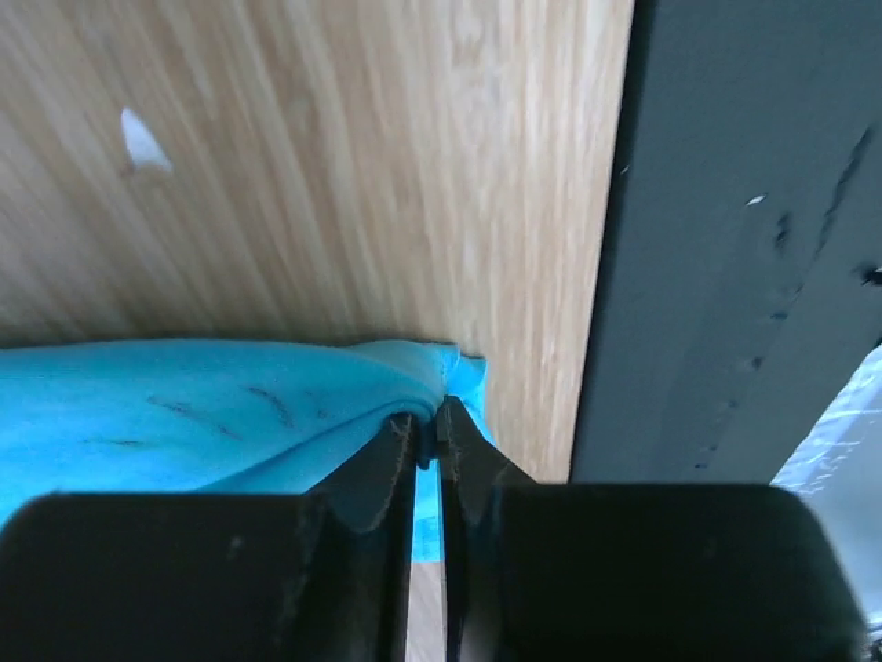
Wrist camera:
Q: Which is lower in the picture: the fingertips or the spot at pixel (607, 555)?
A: The spot at pixel (607, 555) is lower in the picture.
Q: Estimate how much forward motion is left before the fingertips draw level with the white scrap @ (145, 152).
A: 0.01m in the pointing direction.
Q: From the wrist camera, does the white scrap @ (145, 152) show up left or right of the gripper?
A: Easy: left.
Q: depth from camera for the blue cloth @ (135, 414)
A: I'd say 0.13m.
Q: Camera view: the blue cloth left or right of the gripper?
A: Left, I think.
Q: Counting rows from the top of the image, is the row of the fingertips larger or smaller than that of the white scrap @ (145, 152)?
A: The row number is larger for the fingertips.
